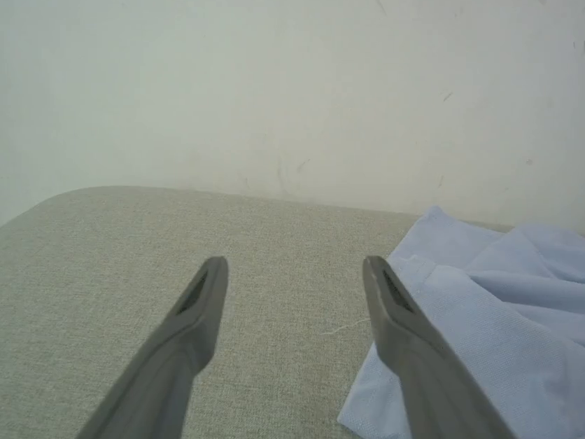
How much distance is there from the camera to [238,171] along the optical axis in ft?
1.908

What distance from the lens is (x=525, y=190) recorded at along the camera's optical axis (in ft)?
1.765

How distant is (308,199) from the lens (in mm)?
594

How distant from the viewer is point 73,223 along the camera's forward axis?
0.364 meters

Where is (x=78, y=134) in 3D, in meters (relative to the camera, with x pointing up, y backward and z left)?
(0.141, -0.577, 0.356)

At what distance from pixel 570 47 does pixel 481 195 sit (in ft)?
0.774

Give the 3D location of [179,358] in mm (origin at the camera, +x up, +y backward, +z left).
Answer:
(-28, -71, 23)

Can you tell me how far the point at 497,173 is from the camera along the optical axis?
53.0 cm

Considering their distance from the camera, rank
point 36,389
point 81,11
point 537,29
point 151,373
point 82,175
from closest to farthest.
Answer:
point 151,373, point 36,389, point 537,29, point 81,11, point 82,175

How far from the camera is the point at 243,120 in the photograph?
0.534 m

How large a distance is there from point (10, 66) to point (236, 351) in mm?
593

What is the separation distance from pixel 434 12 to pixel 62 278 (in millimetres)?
502

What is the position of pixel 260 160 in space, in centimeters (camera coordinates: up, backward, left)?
(9.6, -56.7, 5.3)

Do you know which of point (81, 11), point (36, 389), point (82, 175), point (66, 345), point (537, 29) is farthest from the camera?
point (82, 175)

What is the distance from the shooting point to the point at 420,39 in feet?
1.454

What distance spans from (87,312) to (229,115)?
0.365 m

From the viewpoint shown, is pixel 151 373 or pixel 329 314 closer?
pixel 151 373

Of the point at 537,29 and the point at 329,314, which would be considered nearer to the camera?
the point at 329,314

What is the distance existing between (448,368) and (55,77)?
65.4 centimetres

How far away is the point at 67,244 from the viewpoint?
326 mm

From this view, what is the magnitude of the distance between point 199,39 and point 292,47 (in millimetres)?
130

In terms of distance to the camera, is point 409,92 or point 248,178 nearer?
point 409,92

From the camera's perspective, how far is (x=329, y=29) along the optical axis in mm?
451
